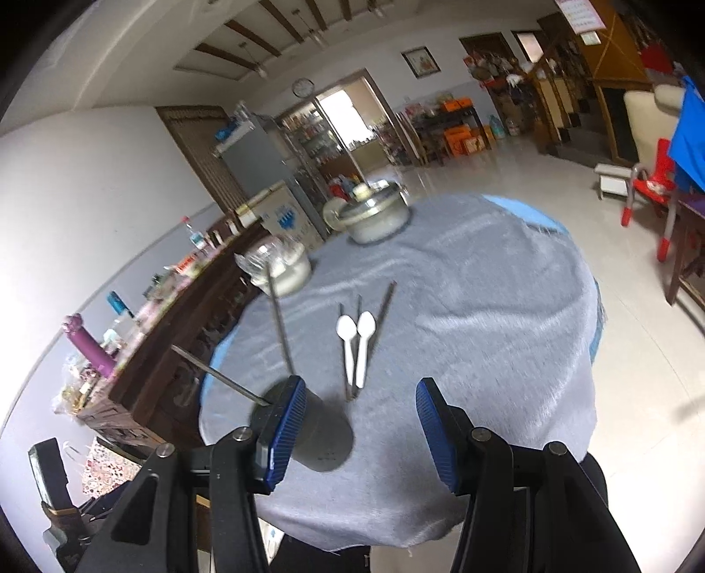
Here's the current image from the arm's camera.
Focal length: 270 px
Query: Give the pixel coordinates of a grey-clothed round worktop. Not visible? Then just say "unknown".
Result: <507, 309>
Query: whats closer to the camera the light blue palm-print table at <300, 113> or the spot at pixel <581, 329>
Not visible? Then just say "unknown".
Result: unknown
